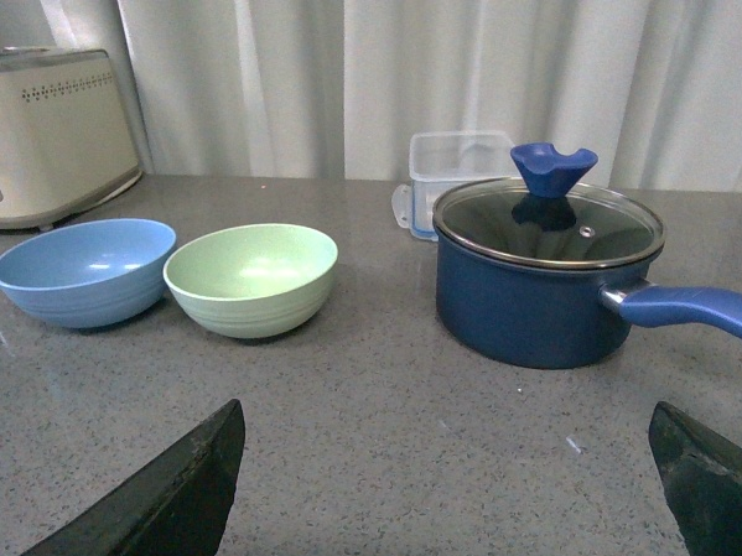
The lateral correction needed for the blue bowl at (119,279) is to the left.
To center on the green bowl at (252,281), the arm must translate left.
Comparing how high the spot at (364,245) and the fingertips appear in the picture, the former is higher.
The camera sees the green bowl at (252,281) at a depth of 44.7 cm.
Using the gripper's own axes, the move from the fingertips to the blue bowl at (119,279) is 21.8 cm left, 10.0 cm down and 25.3 cm forward.
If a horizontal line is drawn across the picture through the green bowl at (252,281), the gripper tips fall below it.
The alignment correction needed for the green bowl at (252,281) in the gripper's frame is 14.0 cm left and 13.8 cm down.
